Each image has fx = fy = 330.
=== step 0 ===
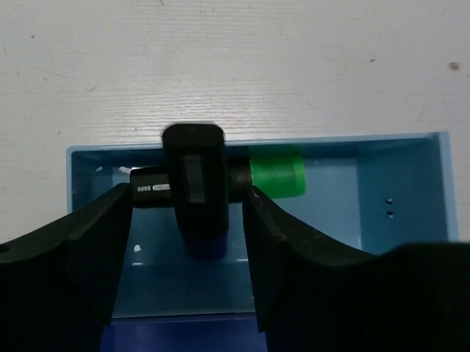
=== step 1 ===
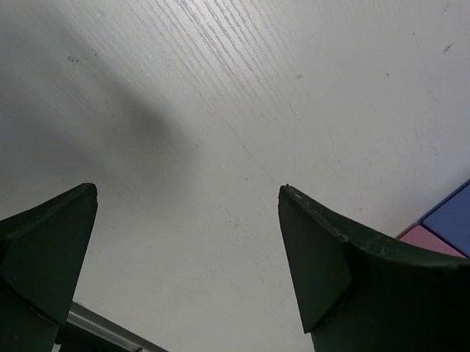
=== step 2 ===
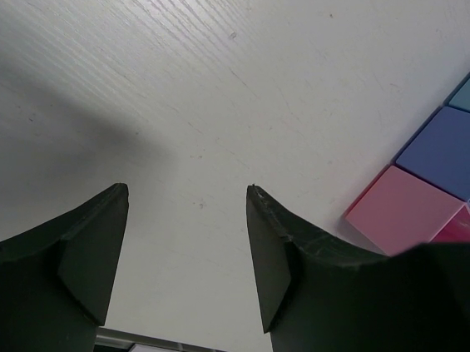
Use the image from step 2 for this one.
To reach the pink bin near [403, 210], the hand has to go right.
